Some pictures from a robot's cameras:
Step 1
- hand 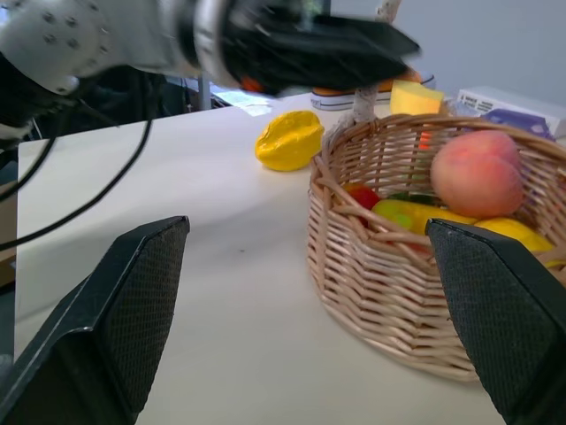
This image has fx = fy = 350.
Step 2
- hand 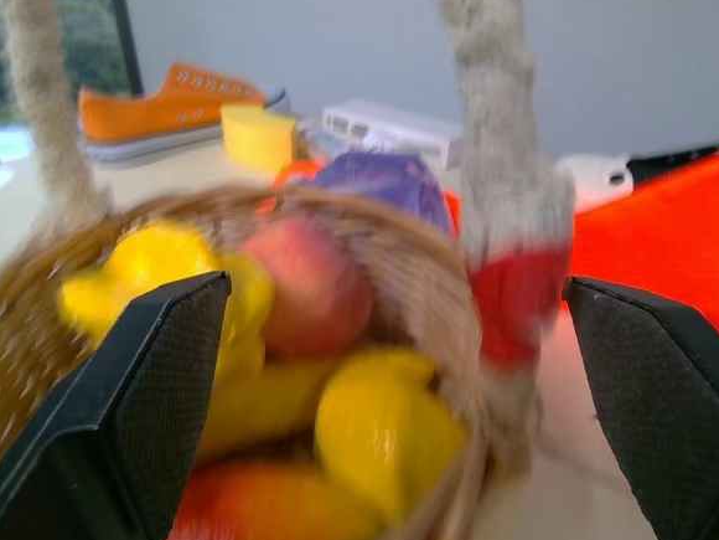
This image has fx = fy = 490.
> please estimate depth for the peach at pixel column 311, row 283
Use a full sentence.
From the viewpoint of this photo, the peach at pixel column 311, row 283 is 0.219 metres away.
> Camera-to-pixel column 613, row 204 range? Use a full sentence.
The distance between the camera and pixel column 613, row 204 comes out to 0.263 metres.
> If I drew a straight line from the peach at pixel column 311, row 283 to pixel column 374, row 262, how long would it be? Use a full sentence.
A straight line from the peach at pixel column 311, row 283 to pixel column 374, row 262 would be 0.034 metres long.
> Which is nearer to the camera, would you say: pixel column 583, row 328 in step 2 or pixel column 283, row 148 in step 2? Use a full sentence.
Between pixel column 583, row 328 in step 2 and pixel column 283, row 148 in step 2, the one that comes first in depth is pixel column 583, row 328 in step 2.
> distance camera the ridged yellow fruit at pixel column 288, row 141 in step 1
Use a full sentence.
Measured from the camera, the ridged yellow fruit at pixel column 288, row 141 in step 1 is 0.434 metres away.
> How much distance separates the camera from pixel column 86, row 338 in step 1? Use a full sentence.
The range from the camera to pixel column 86, row 338 in step 1 is 0.056 metres.
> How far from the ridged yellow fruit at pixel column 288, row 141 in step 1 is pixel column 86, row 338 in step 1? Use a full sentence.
Pixel column 86, row 338 in step 1 and the ridged yellow fruit at pixel column 288, row 141 in step 1 are 0.396 metres apart.
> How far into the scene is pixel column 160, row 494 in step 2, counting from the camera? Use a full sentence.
Pixel column 160, row 494 in step 2 is at a depth of 0.068 metres.
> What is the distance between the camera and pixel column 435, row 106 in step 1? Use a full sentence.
The range from the camera to pixel column 435, row 106 in step 1 is 0.584 metres.
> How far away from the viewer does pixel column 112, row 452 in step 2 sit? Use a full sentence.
From where the picture was taken, pixel column 112, row 452 in step 2 is about 0.057 metres away.
